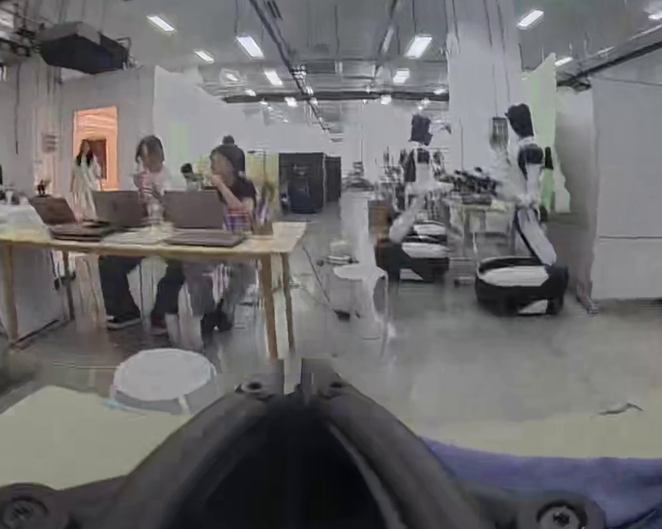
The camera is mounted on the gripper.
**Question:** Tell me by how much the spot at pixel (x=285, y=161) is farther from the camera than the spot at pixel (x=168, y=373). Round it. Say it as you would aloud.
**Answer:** six hundred sixty-three centimetres

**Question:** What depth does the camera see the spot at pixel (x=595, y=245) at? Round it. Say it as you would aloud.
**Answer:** two hundred fifty centimetres

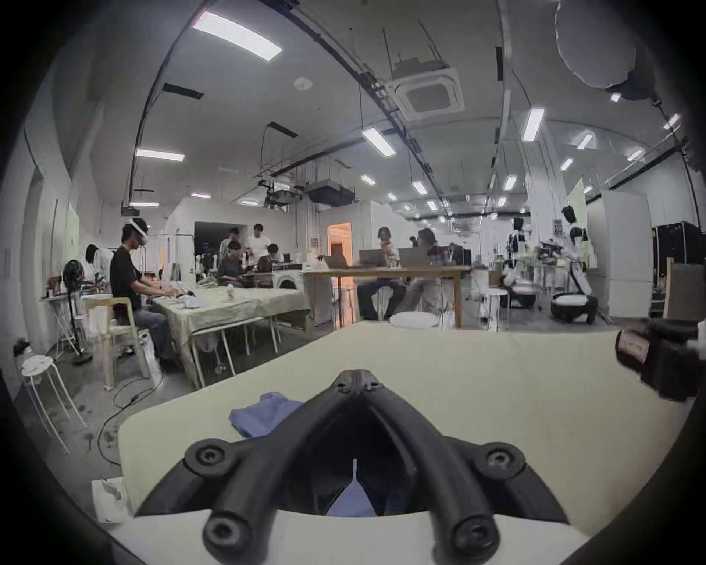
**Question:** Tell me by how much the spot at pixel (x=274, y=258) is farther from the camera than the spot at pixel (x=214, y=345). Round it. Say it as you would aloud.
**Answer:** two hundred thirty-six centimetres

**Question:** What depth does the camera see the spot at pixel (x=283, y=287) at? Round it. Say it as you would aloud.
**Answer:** two hundred sixty-two centimetres

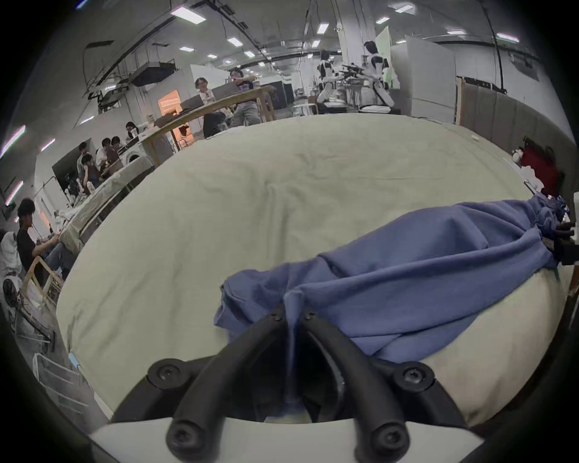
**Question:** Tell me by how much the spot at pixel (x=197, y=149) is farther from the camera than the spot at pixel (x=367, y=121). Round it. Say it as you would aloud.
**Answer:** seventeen centimetres

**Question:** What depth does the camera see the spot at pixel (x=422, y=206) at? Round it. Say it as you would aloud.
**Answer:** eighteen centimetres

